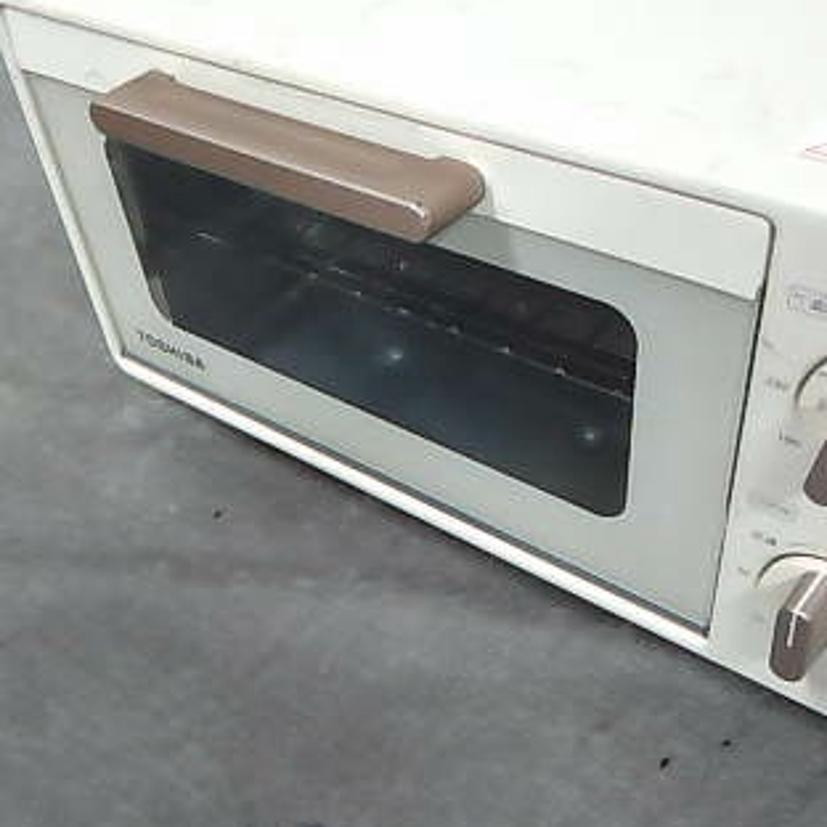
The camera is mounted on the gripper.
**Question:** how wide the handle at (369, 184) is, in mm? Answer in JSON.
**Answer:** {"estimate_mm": 22}

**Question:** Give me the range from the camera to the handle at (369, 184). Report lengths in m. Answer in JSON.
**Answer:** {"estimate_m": 0.320}

